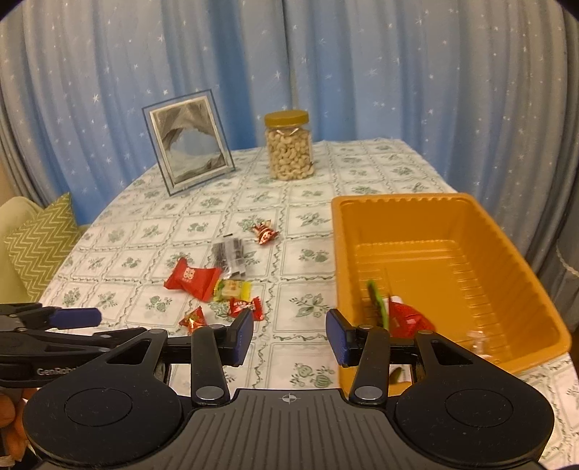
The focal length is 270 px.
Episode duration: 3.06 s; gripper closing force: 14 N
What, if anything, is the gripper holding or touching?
The gripper does not appear to be holding anything.
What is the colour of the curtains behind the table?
Light blue
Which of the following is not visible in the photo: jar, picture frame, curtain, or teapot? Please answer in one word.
Teapot
So how much further back is the orange tray at 434,268 than the green snack at 378,306, then? Tell me briefly.
The orange tray at 434,268 is 0.071m farther back.
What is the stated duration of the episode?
3.06 s
